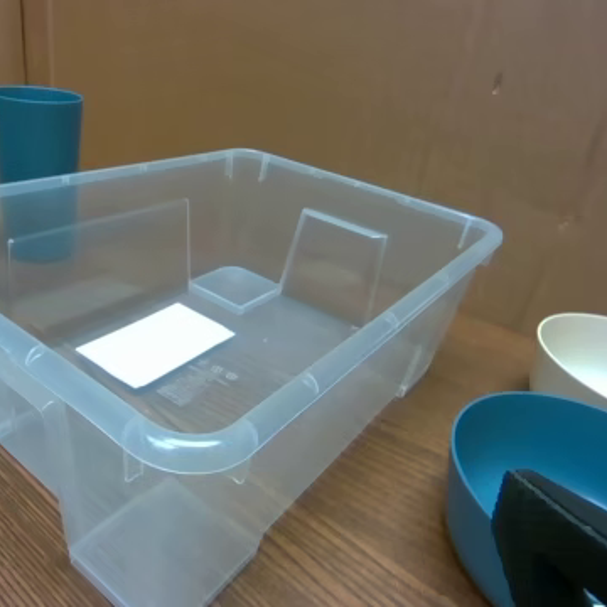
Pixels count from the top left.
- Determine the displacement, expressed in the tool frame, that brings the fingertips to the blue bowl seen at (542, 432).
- Right by 0.205m; down by 0.156m; forward by 0.219m.
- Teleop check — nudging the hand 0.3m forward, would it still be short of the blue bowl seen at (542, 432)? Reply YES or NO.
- NO.
